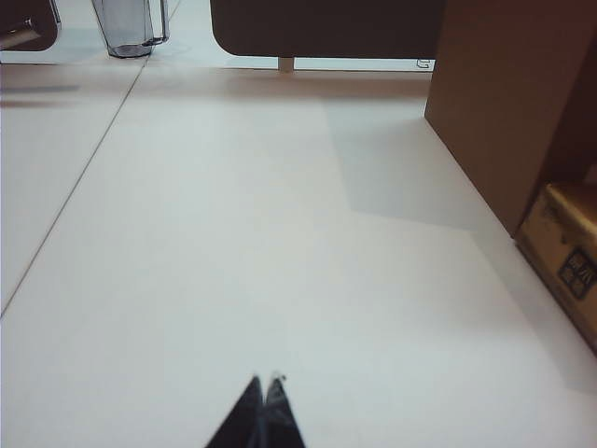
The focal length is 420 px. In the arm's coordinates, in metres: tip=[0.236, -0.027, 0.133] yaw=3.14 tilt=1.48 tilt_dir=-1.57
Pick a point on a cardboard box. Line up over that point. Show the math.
Cardboard box: at (556, 237)
Where the gripper would land: below the picture
Offset right in the picture ≈ 0.174 m
Offset up in the picture ≈ 0.174 m
Picture right, in the arm's axes = (cos(yaw), sin(yaw)) = (cos(3.14), sin(3.14)) = (-1.000, 0.002)
Picture up, in the arm's axes = (-sin(yaw), cos(yaw)) = (-0.002, -1.000)
Move = offset right * picture right + offset up * picture up = 0.174 * (-1.000, 0.002) + 0.174 * (-0.002, -1.000) = (-0.174, -0.174) m
Target = tip + move = (0.236, -0.027) + (-0.174, -0.174) = (0.062, -0.201) m
Length of the move = sqrt((-0.174)^2 + (-0.174)^2) = 0.246 m
Already lined up (within 0.02 m)? 0.246 >= 0.02, so no
